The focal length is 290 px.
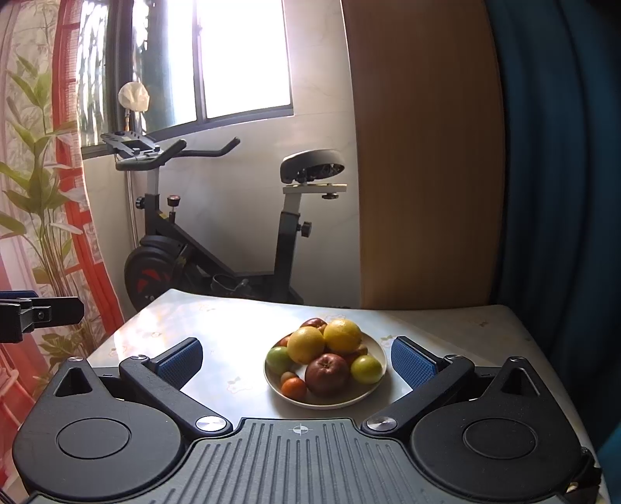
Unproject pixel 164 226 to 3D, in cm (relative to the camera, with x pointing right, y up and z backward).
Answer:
(-53.1, 17.8, -106.3)

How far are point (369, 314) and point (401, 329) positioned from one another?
86 mm

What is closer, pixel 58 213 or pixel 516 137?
pixel 516 137

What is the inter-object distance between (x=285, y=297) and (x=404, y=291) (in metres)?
0.534

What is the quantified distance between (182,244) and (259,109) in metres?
0.718

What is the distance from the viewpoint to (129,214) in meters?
1.339

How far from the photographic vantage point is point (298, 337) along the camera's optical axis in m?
0.417

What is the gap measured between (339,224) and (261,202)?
350 mm

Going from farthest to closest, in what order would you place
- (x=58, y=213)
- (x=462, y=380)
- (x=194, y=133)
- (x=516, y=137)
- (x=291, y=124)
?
(x=194, y=133)
(x=291, y=124)
(x=58, y=213)
(x=516, y=137)
(x=462, y=380)

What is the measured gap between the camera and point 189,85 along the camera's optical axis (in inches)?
47.28

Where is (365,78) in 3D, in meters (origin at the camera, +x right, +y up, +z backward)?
(0.127, 0.362, -0.448)

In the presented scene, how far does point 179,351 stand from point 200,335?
501 millimetres

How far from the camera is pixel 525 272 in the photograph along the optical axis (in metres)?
0.481

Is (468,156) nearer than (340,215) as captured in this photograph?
Yes

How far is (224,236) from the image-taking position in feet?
4.393

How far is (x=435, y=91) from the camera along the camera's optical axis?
16.76 inches

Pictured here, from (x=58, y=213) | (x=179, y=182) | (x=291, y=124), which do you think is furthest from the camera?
(x=179, y=182)

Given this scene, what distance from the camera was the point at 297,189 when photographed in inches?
34.93

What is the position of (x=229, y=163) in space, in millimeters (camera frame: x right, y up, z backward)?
(-299, 471, -1191)

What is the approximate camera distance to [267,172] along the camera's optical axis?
3.839 feet

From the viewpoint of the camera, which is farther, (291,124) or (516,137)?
(291,124)

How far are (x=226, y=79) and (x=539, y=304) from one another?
4.912 ft

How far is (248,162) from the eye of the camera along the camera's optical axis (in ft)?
3.833
